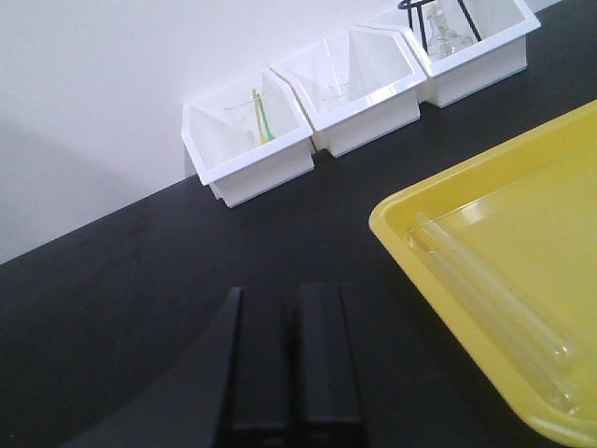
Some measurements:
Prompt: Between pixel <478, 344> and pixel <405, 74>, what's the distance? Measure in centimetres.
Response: ~45.0 cm

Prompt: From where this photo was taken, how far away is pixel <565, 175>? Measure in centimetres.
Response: ~39.9 cm

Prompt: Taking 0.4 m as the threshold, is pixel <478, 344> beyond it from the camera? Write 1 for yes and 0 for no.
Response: 0

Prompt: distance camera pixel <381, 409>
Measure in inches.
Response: ~3.0 in

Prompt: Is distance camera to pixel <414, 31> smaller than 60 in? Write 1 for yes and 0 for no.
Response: 1

